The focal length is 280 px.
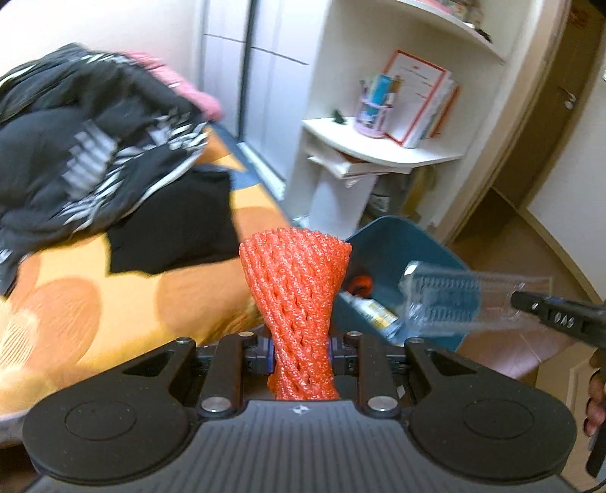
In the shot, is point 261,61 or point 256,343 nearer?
point 256,343

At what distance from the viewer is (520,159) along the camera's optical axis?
144.7cm

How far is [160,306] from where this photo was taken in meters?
0.349

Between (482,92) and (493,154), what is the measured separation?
0.225 m

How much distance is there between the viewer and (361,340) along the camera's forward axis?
3.80 inches

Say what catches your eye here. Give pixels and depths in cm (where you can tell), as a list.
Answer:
- label [373,309]
- bed [95,303]: 32.0 cm
- orange foam net sleeve [297,303]

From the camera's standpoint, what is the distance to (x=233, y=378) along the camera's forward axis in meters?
0.071

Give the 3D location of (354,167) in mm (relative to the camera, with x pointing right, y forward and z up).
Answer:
(140, 712, 224)

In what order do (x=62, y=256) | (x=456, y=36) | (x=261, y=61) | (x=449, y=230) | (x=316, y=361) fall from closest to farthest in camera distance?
(x=316, y=361)
(x=62, y=256)
(x=456, y=36)
(x=261, y=61)
(x=449, y=230)

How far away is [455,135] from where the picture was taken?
2.766 ft

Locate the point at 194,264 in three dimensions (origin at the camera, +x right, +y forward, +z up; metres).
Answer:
(-0.154, 0.388, -0.016)

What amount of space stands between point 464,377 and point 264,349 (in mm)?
69

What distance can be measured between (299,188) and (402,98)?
44.3 cm

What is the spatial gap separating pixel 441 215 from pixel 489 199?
893 millimetres

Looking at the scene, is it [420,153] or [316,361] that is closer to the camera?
[316,361]

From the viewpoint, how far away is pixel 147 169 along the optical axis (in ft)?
1.314

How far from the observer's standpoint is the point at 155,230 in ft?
1.262

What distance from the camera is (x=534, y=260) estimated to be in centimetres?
125.0
